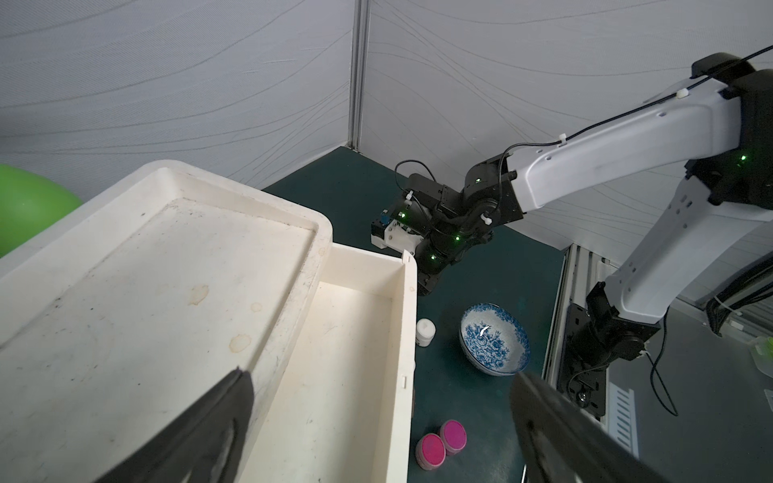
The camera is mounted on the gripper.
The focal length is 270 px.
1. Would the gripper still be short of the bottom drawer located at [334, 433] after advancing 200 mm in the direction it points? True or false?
False
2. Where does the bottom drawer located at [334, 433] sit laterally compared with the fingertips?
Left by 42 mm
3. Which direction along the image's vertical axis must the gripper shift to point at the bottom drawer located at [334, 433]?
Down
